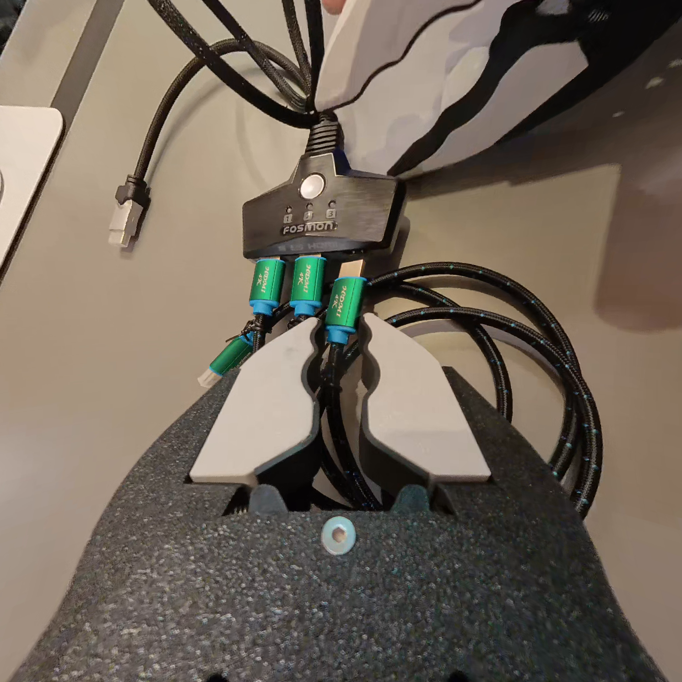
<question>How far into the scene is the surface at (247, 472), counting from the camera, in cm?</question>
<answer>About 6.4 cm.</answer>
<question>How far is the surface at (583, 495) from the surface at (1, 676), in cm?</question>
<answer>About 37.3 cm.</answer>
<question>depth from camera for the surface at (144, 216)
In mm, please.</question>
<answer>About 234 mm.</answer>
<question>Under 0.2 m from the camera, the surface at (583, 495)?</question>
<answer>Yes.</answer>
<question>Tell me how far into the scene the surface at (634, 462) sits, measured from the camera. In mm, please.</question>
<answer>About 124 mm.</answer>
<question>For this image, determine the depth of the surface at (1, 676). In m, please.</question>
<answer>About 0.193 m.</answer>
